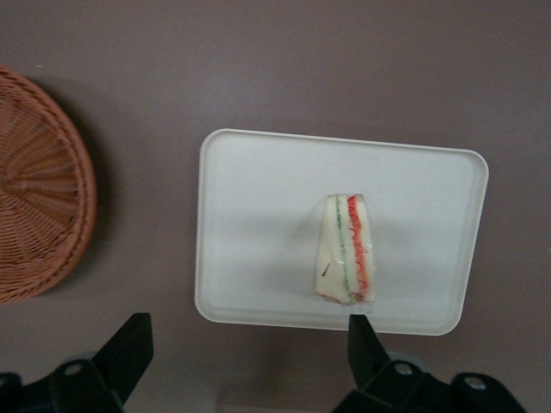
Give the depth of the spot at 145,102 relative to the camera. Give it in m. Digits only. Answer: 0.424
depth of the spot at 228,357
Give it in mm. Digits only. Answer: 491
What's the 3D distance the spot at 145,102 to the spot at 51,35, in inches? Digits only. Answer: 5.3
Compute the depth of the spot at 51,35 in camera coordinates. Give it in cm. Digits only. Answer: 40.8
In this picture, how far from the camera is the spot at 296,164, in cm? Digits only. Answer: 44.0
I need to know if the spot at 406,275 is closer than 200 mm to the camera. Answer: no
